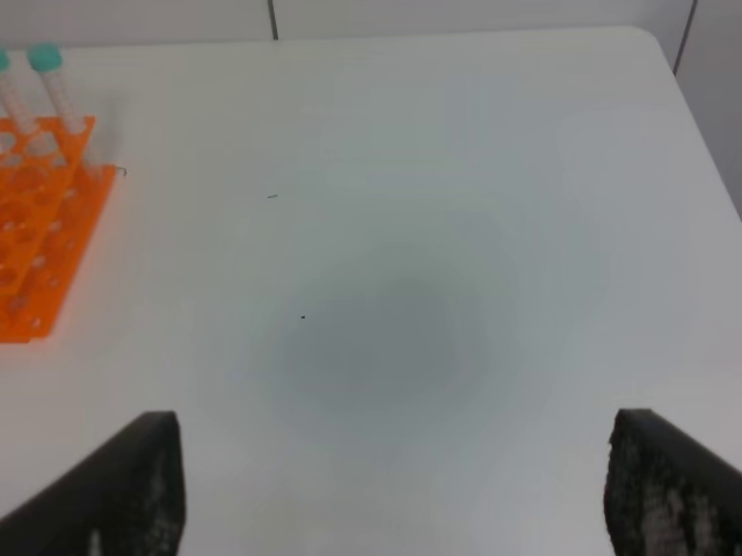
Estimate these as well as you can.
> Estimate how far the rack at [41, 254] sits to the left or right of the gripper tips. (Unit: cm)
Roughly 22.2 cm to the left.
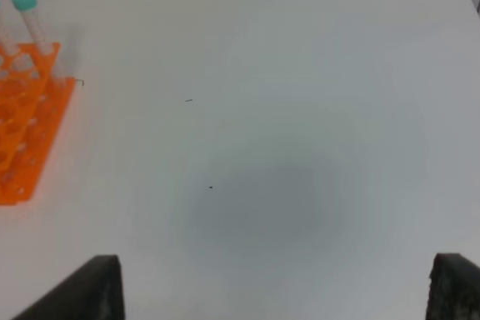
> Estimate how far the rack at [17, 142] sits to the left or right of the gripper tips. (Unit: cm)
Roughly 21.5 cm to the left.
